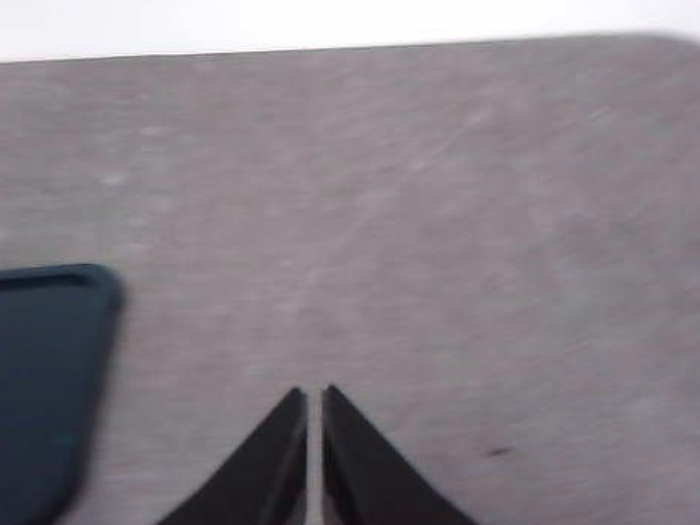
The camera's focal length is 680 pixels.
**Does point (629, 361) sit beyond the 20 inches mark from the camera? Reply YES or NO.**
NO.

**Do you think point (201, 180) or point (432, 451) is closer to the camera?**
point (432, 451)

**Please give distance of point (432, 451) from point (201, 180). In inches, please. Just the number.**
10.3

